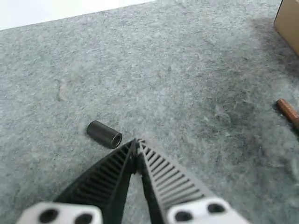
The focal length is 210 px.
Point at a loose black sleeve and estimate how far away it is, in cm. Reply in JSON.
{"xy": [104, 134], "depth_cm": 20.9}
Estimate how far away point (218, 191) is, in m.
0.17
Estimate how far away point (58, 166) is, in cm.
20.9
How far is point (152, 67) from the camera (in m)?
0.28
